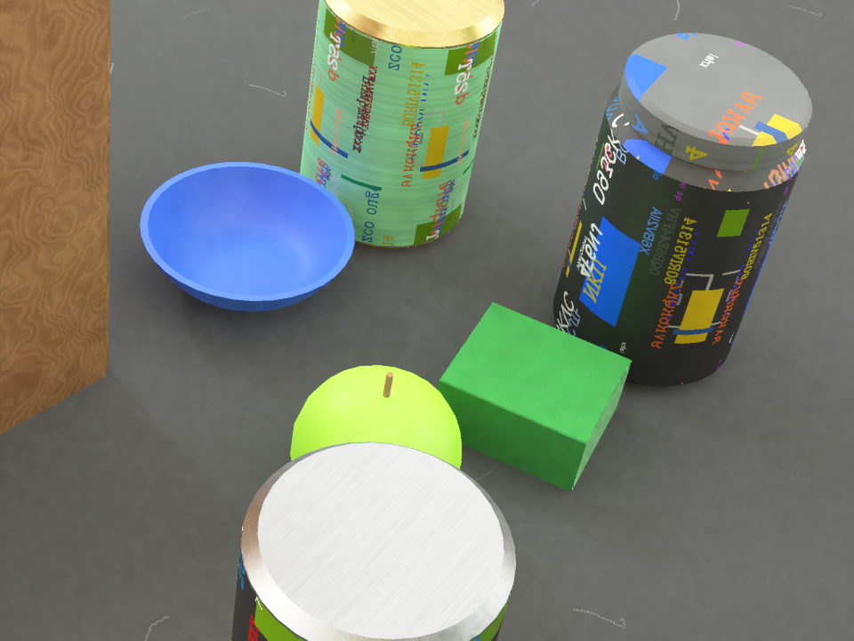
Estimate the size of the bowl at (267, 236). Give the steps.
Actual size ≈ 8.5 cm
Endpoints: (141, 236), (354, 236)
Size in pixels = 354 - 141 = 213 px
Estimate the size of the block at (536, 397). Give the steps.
Actual size ≈ 6.3 cm
Endpoints: (452, 360), (605, 428)
Size in pixels = √((605 - 452)² + (428 - 360)²) = 167 px
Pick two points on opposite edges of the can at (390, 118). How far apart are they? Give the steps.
Actual size ≈ 7.2 cm
Endpoints: (307, 109), (480, 128)
Size in pixels = √((480 - 307)² + (128 - 109)²) = 174 px
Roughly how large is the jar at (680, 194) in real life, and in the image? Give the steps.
Actual size ≈ 12.9 cm
Endpoints: (619, 354), (739, 42)
Size in pixels = √((739 - 619)² + (354 - 42)²) = 334 px
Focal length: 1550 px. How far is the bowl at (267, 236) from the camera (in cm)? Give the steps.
Depth = focal length · actual size / size in pixels = 1550 · 8.5 / 213 = 61.9 cm
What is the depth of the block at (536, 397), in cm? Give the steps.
Depth = focal length · actual size / size in pixels = 1550 · 6.3 / 167 = 58.5 cm
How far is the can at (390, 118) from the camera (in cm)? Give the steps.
Depth = focal length · actual size / size in pixels = 1550 · 7.2 / 174 = 64.1 cm
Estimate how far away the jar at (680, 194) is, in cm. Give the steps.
Depth = focal length · actual size / size in pixels = 1550 · 12.9 / 334 = 59.9 cm
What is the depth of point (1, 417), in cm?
55.7
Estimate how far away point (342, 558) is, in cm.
40.5
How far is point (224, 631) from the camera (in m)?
0.515
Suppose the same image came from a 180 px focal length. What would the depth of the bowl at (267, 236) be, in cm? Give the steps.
Depth = focal length · actual size / size in pixels = 180 · 8.5 / 213 = 7.2 cm
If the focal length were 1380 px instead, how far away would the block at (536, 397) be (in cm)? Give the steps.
Depth = focal length · actual size / size in pixels = 1380 · 6.3 / 167 = 52.1 cm
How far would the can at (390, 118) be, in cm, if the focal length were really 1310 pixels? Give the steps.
Depth = focal length · actual size / size in pixels = 1310 · 7.2 / 174 = 54.2 cm
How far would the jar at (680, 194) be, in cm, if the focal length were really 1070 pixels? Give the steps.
Depth = focal length · actual size / size in pixels = 1070 · 12.9 / 334 = 41.3 cm
